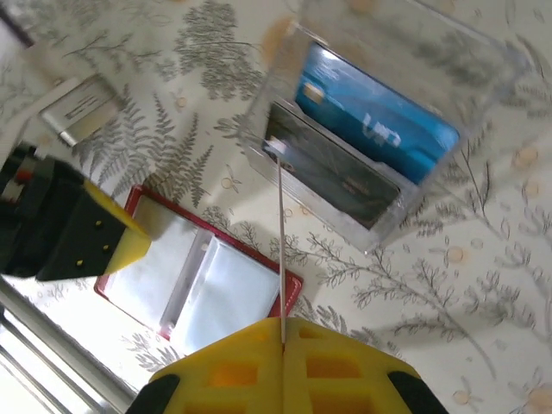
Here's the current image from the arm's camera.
Measured from the camera, point x=115, y=304 is 287 mm away.
Of point x=310, y=355 and the boxed blue card seen at x=379, y=121, nearest the camera position is point x=310, y=355.
The boxed blue card seen at x=379, y=121 and point x=510, y=55 sit about 93 mm from each other.
